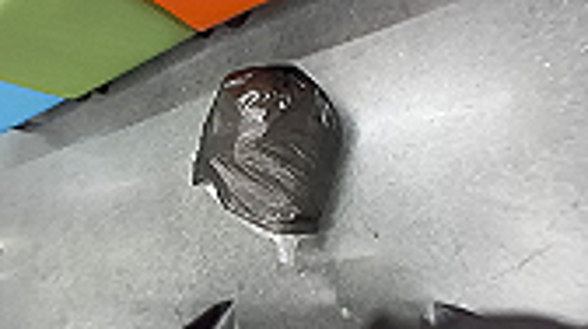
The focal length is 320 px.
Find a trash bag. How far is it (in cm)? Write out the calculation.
Position in the image: (271, 152)
Edges: (247, 217), (297, 67)
Apparent size = √((297 - 247)² + (217 - 67)²) = 158 px
Real size ≈ 30.4 cm
Distance from the camera = focal length · real size / apparent size = 320 · 30.4 / 158 = 61.6 cm
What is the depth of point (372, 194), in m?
0.67
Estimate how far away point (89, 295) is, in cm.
109.3
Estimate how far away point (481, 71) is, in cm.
60.1
